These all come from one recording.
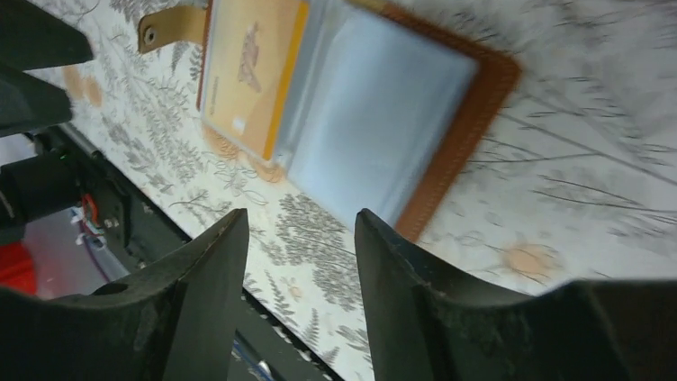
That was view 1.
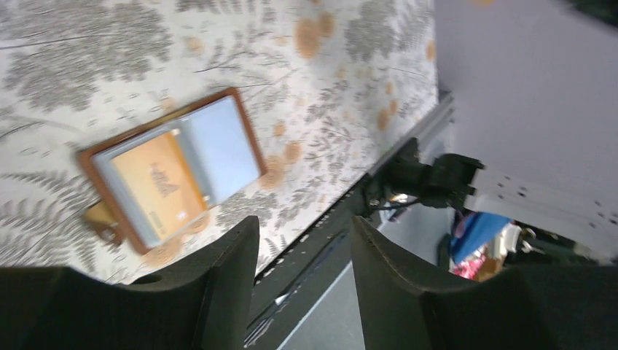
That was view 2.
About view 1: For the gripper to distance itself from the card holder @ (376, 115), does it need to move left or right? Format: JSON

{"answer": "left"}

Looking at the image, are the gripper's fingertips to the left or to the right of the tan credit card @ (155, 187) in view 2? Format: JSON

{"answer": "right"}

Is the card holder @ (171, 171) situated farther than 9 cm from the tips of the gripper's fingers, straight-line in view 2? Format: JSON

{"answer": true}

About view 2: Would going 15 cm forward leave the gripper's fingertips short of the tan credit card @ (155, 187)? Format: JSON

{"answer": false}

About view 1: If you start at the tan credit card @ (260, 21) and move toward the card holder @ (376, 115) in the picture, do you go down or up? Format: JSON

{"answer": "down"}

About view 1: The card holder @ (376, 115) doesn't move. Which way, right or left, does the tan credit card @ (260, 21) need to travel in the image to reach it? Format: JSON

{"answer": "right"}

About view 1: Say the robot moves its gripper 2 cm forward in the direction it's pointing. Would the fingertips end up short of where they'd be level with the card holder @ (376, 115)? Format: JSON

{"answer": true}

